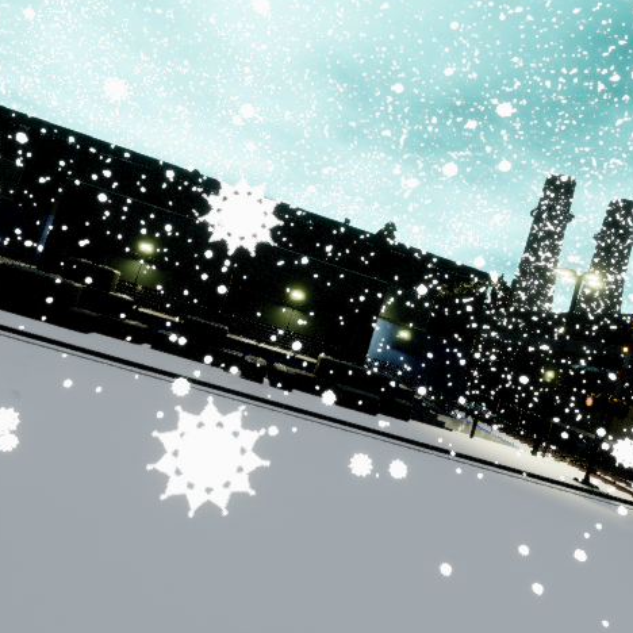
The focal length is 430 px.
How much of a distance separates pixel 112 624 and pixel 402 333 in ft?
94.5

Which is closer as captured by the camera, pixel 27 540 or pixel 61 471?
pixel 27 540

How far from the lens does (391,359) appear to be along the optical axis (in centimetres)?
3236

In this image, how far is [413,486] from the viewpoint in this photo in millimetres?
12070

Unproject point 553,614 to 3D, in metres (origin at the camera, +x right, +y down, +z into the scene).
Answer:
(3.91, 4.88, 7.45)

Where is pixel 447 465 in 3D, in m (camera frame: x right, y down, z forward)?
(4.64, 5.27, 15.75)

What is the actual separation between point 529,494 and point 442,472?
3427 millimetres

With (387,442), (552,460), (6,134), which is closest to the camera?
(387,442)

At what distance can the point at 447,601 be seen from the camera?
682 centimetres

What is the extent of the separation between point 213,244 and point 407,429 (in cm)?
1302

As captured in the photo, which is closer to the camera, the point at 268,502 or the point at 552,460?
the point at 268,502

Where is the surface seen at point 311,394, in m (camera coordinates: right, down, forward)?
(-0.21, 3.56, 20.35)

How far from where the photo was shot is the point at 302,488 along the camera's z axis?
9404mm

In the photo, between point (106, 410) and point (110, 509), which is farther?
point (106, 410)

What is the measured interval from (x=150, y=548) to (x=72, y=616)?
4.75 feet

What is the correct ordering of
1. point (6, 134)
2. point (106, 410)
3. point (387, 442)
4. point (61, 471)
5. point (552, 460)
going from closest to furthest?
point (61, 471) → point (106, 410) → point (387, 442) → point (552, 460) → point (6, 134)

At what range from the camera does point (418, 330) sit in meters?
32.6

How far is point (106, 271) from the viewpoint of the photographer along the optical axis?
18.8 metres

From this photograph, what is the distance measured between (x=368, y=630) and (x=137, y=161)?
97.2ft

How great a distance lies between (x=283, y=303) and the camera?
22.9 meters

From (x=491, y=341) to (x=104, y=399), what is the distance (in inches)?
1852

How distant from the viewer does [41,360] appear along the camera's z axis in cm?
1295

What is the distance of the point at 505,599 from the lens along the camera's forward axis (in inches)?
292
